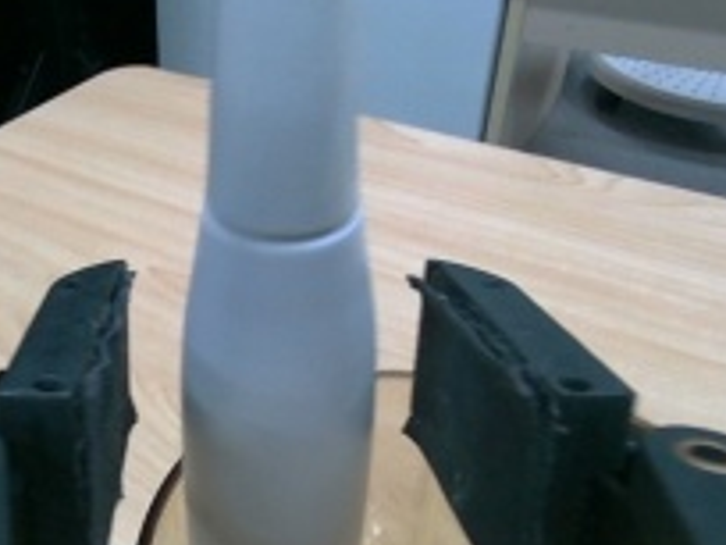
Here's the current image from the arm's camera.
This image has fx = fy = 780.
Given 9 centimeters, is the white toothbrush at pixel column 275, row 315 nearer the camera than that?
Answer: Yes
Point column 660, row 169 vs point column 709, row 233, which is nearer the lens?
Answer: Point column 709, row 233
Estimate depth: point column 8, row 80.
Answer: 137.9 centimeters
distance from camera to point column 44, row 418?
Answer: 6.7 centimeters
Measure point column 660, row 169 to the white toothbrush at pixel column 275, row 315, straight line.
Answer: 178.5 centimeters
